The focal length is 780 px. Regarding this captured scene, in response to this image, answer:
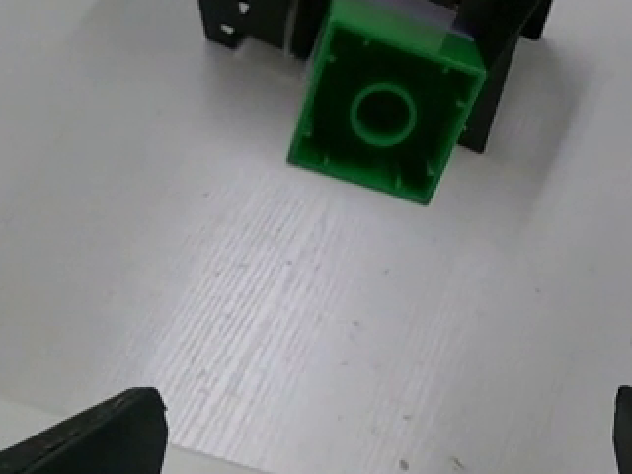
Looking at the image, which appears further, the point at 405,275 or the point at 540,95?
the point at 540,95

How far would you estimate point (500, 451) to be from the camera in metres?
0.375

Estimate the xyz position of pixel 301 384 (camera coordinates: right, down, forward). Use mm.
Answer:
(-7, 76, 395)

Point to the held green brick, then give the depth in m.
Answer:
(384,113), 0.159 m

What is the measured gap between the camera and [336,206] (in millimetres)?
447

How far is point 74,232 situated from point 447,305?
0.207 m

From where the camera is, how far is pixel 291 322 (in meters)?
0.412

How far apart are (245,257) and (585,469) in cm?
21.2

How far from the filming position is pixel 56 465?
0.111m

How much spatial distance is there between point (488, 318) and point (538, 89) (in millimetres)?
164

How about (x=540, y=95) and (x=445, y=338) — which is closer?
(x=445, y=338)

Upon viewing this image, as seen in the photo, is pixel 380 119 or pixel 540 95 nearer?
pixel 380 119

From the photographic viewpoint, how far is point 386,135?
16.2 cm

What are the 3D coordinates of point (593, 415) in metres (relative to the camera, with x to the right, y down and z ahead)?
(0.145, 0.093, 0.383)

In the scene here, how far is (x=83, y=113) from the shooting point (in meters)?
0.480

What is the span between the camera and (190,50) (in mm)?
503

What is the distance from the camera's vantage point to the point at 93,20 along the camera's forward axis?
1.688 feet

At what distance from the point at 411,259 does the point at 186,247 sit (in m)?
0.123
